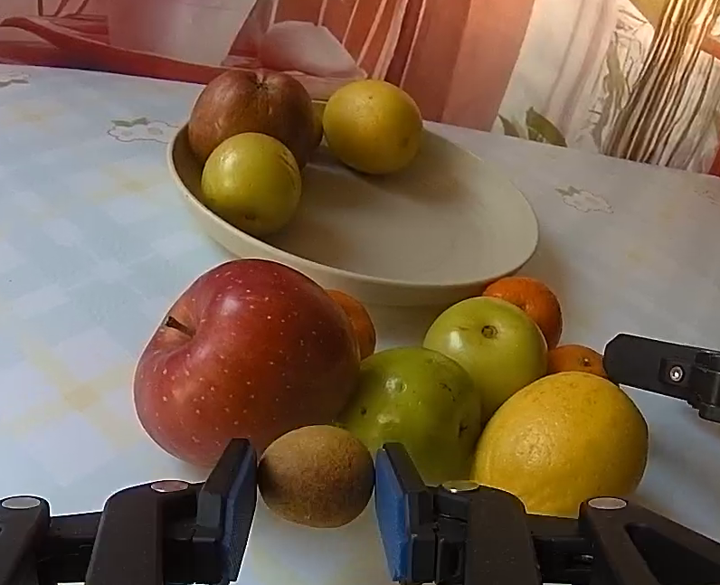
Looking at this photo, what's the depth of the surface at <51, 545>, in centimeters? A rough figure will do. Close to 9 centimeters.
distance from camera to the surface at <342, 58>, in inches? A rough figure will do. Its depth is about 23 inches.
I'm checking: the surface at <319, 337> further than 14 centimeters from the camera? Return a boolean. true
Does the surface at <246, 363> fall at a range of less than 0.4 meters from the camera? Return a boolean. true
